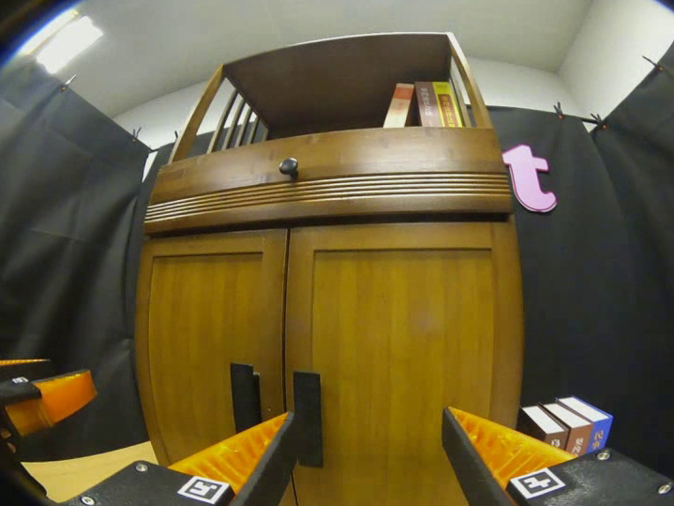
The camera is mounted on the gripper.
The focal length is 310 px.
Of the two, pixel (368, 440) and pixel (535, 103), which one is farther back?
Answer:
Pixel (535, 103).
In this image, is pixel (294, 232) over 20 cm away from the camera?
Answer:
Yes.
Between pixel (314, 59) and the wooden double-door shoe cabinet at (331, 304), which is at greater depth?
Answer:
Pixel (314, 59).
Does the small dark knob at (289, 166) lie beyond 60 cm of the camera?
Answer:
No.
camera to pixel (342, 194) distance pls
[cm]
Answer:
About 37.8 cm.
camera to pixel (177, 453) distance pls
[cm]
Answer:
About 34.4 cm.
